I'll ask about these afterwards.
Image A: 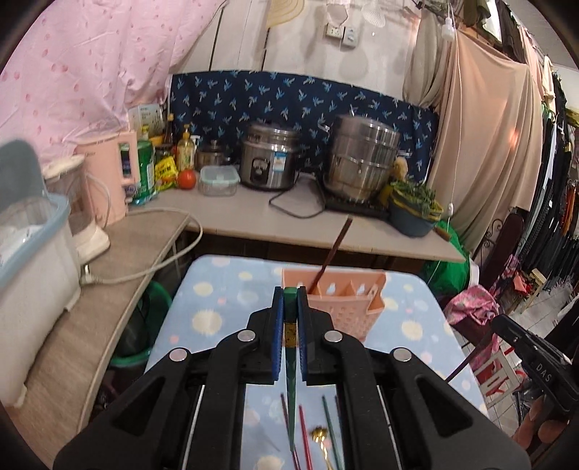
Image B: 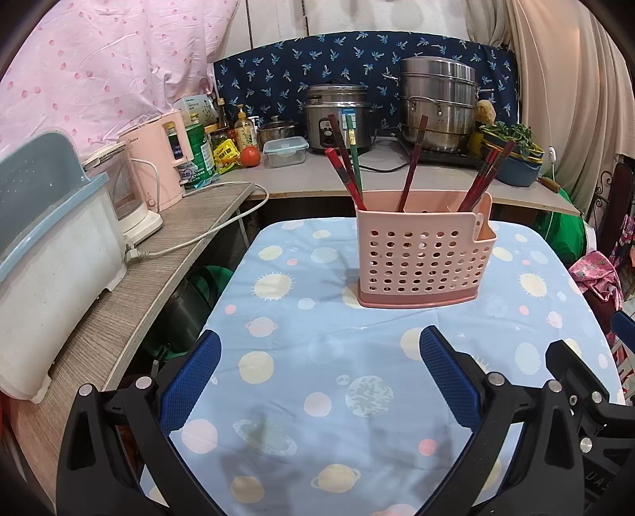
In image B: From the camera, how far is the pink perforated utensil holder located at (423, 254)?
About 27.0 centimeters
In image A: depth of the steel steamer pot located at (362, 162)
About 73.3 centimeters
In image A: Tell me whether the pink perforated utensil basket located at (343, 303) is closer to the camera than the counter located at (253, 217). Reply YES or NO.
YES
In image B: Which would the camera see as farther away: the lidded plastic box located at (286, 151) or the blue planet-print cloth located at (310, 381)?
The lidded plastic box
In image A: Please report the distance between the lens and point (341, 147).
About 76.1 centimeters
